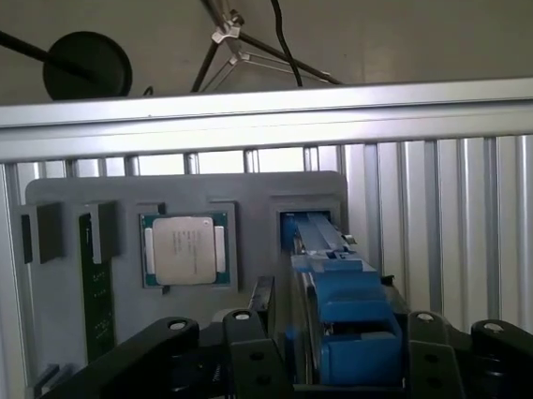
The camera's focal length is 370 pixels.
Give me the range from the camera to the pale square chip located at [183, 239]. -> 8.8 inches.
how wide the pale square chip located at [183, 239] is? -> 1.4 inches.
